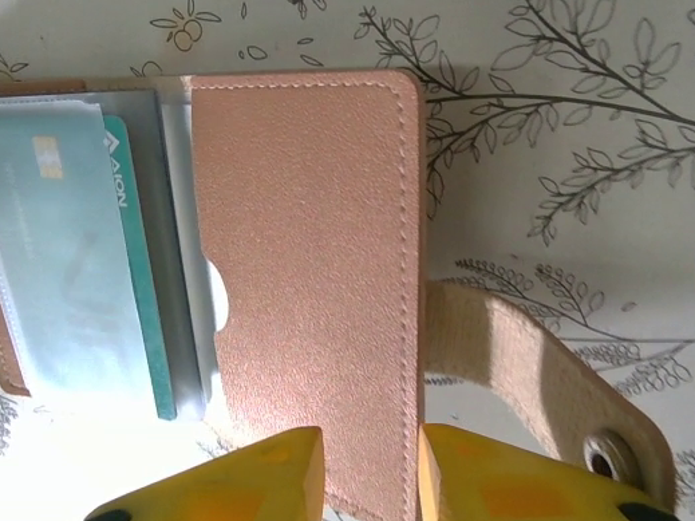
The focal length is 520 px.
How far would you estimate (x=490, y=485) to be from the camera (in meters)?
0.070

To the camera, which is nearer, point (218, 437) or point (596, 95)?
point (596, 95)

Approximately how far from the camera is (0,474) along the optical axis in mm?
224

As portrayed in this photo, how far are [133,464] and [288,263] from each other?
0.125 meters

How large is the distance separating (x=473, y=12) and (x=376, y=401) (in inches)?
3.31

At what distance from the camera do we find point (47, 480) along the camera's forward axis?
21.4 cm

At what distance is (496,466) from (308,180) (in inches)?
2.45

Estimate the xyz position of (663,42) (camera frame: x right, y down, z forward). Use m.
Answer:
(0.060, -0.042, 0.096)

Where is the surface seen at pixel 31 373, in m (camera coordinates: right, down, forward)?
(-0.102, 0.036, 0.171)

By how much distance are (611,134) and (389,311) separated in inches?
2.30

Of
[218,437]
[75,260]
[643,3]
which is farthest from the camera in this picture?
[218,437]

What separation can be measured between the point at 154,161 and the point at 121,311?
1.70 inches

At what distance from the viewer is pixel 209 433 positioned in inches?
6.80

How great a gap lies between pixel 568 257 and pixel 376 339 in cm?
4.7

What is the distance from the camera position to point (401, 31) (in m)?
0.112

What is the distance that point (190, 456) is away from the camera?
0.180 m

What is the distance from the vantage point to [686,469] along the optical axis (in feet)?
0.405

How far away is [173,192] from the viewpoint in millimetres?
134

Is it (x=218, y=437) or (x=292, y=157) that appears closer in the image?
(x=292, y=157)

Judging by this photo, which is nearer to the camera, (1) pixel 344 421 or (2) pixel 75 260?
(1) pixel 344 421

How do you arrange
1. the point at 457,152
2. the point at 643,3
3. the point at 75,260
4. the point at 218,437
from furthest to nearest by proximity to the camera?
the point at 218,437
the point at 75,260
the point at 457,152
the point at 643,3

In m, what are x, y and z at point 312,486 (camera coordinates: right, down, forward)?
(-0.005, 0.034, 0.080)

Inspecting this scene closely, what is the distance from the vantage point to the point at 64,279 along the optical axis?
0.486 ft
